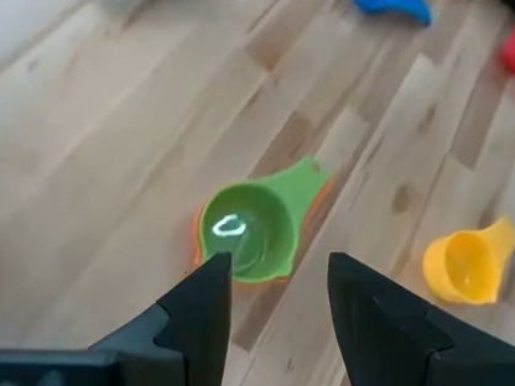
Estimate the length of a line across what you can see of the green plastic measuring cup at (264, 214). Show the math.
Actual size: about 7.4 cm
Edge pixels: (216, 194), (300, 230)
Size in the image = sqrt((300 - 216)^2 + (230 - 194)^2) = 91 px
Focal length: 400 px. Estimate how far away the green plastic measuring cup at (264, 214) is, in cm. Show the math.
Distance from the camera = focal length * actual size / size in the image = 400 * 7.4 / 91 = 32.5 cm
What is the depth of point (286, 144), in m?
0.412
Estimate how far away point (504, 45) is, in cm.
57.6
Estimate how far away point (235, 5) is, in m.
0.439
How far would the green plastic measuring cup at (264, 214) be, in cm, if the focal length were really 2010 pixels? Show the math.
Distance from the camera = focal length * actual size / size in the image = 2010 * 7.4 / 91 = 163.5 cm
